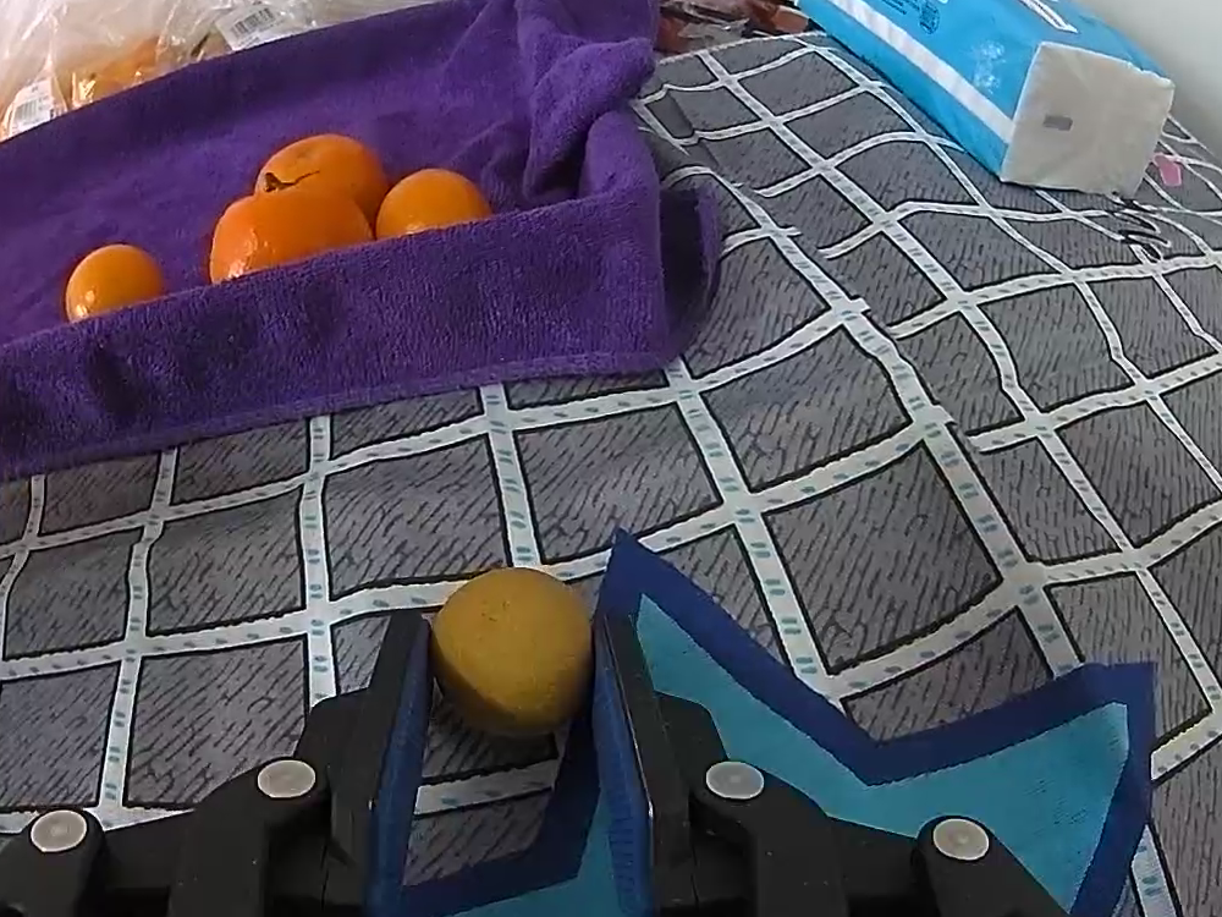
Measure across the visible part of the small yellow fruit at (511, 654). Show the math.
Real size ~ 2.6 cm
Endpoints: (509, 567), (513, 737)
Size in the image = sqrt((513 - 509)**2 + (737 - 567)**2) = 170 px
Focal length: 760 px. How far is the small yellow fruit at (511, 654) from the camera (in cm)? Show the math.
Depth = focal length * real size / size in the image = 760 * 2.6 / 170 = 11.6 cm
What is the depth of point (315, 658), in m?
0.131
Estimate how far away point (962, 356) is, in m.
0.147
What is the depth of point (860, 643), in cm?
11.5
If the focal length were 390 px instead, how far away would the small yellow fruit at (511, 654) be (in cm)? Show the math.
Depth = focal length * real size / size in the image = 390 * 2.6 / 170 = 6.0 cm
